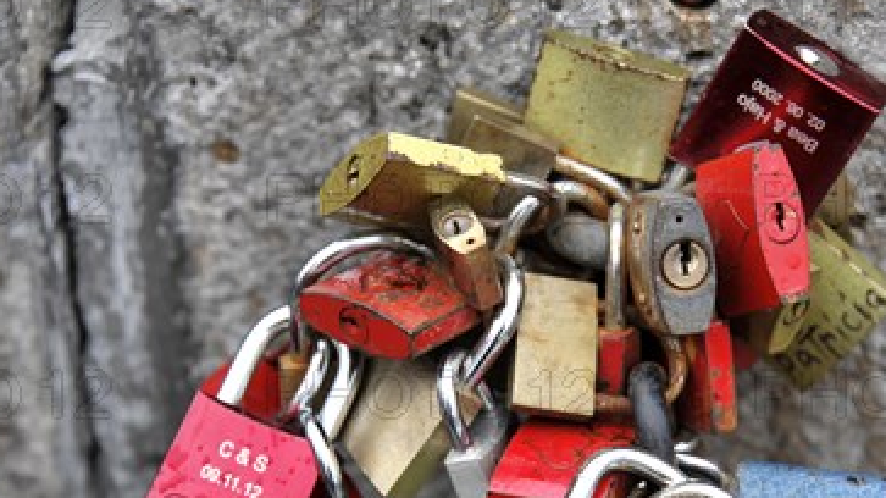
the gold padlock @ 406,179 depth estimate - 54.7 cm
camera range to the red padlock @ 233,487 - 56.7 cm
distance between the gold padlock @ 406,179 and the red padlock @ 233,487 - 8.8 cm
